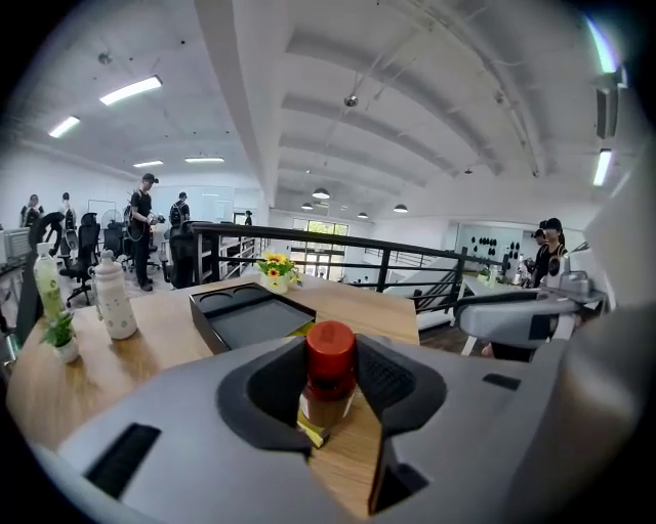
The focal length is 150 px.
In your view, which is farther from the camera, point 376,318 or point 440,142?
point 440,142

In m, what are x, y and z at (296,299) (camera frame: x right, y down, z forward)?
(-0.126, 0.139, 0.575)

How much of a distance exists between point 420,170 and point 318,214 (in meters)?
4.205

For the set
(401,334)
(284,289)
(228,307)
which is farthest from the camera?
(284,289)

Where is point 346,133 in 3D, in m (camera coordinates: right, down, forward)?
(0.424, -3.222, 3.189)

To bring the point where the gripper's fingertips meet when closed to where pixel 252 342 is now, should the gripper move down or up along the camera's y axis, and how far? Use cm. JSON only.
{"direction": "down", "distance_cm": 8.3}

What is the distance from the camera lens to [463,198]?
12.851 ft

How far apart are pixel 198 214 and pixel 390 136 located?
5.781 meters

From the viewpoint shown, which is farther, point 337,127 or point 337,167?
point 337,167

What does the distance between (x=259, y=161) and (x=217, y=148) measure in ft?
10.079

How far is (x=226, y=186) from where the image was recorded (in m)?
4.099

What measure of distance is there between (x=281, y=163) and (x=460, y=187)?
6.112 metres

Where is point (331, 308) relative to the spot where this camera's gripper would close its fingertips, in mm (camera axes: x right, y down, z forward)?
(-2, 110, 430)

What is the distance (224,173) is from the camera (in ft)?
12.790

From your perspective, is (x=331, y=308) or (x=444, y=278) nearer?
(x=331, y=308)

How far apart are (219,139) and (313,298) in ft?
17.437

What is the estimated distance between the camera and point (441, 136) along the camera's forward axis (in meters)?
2.516

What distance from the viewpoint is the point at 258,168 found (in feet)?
7.989

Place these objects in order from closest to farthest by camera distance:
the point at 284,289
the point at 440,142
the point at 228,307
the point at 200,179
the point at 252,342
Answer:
the point at 252,342 → the point at 228,307 → the point at 284,289 → the point at 440,142 → the point at 200,179

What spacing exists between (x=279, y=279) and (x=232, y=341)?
334 mm

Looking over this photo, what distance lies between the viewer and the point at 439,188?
179.92 inches

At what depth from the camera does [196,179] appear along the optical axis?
365.9cm

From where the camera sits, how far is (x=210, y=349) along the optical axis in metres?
0.252

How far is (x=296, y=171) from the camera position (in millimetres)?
4947

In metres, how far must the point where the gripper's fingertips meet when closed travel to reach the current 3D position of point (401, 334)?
0.395

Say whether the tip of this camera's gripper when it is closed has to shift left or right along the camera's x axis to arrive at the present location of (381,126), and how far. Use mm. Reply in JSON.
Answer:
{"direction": "right", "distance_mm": 1175}

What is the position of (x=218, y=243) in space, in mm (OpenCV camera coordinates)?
(-760, -137, 930)
